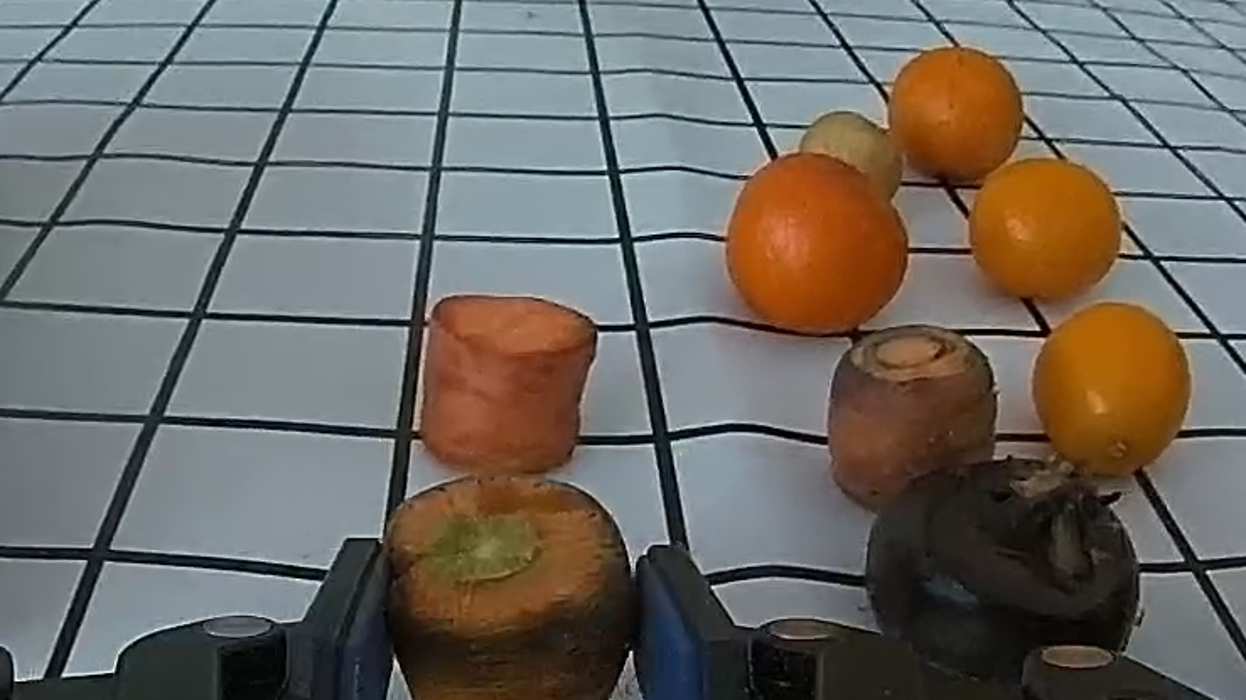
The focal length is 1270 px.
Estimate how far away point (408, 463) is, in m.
0.223
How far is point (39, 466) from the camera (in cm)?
21.5
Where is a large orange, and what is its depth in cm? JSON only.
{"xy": [813, 243], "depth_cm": 25.2}
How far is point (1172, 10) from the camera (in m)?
0.531
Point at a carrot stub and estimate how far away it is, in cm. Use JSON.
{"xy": [503, 358], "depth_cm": 21.3}
